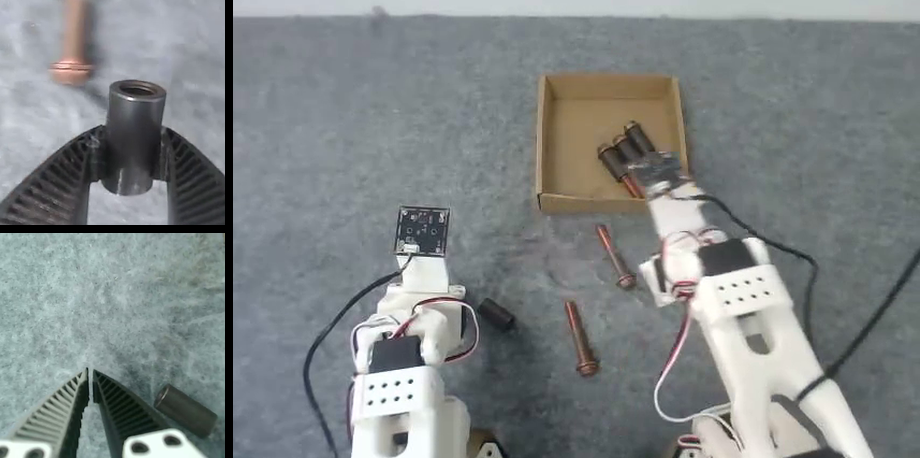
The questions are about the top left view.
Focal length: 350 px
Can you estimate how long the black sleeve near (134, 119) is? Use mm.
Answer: 38 millimeters
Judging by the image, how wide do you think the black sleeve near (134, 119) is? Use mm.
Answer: 18 millimeters
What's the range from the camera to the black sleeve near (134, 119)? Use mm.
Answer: 109 millimeters
